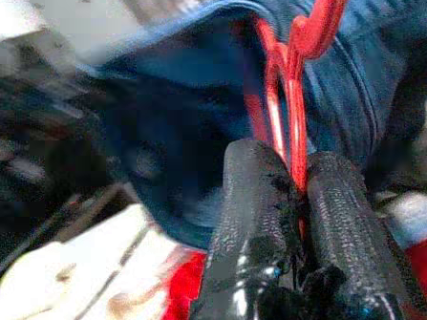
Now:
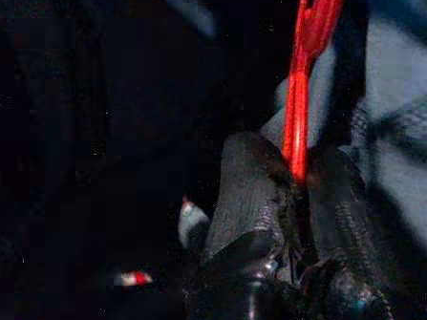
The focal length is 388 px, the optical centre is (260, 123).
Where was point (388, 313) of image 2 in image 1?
on the gripper
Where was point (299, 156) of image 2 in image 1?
on the gripper
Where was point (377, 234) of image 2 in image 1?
on the gripper
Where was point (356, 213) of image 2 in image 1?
on the gripper
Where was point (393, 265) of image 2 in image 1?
on the gripper
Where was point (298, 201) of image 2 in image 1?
on the gripper
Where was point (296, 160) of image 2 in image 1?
on the gripper
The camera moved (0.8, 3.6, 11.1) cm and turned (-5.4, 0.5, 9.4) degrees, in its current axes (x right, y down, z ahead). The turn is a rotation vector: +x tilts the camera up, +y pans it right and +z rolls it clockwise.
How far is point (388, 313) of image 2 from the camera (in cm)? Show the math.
In image 1: it moves with the camera, so can't triangulate
Depth by eye: about 5.3 cm
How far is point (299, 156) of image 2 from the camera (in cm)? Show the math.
In image 1: it moves with the camera, so can't triangulate
Depth by eye: about 8.6 cm
